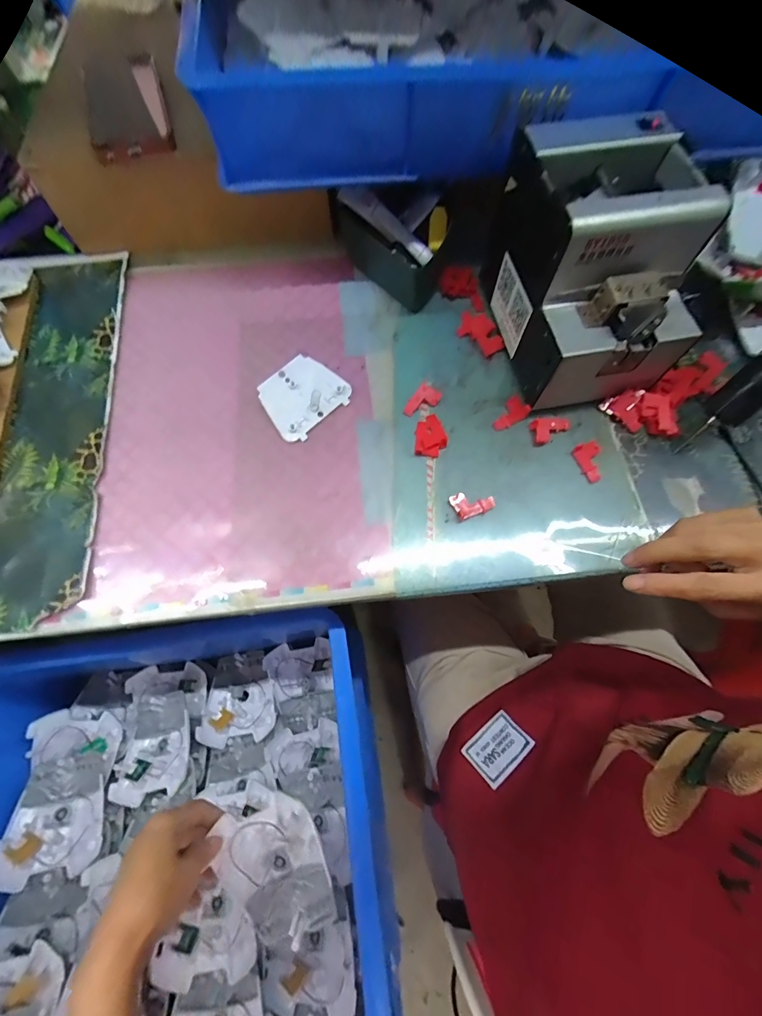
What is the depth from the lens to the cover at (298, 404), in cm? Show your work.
Edges: (281, 438), (347, 382)
Physical size parallel to the image plane ≈ 8.5 cm
Size in the image = √((347 - 281)² + (438 - 382)²) = 87 px
Focal length ≈ 400 px
Depth = focal length × physical size / size in the image = 400 × 8.5 / 87 = 39.1 cm
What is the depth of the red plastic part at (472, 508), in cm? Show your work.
Edges: (452, 510), (493, 497)
Physical size parallel to the image plane ≈ 3.8 cm
Size in the image = √((493 - 452)² + (510 - 497)²) = 43 px
Depth = focal length × physical size / size in the image = 400 × 3.8 / 43 = 35.3 cm
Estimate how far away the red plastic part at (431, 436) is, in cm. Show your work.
Edges: (432, 413), (432, 458)
Physical size parallel to the image plane ≈ 4.3 cm
Size in the image = 458 - 413 = 45 px
Depth = focal length × physical size / size in the image = 400 × 4.3 / 45 = 38.2 cm
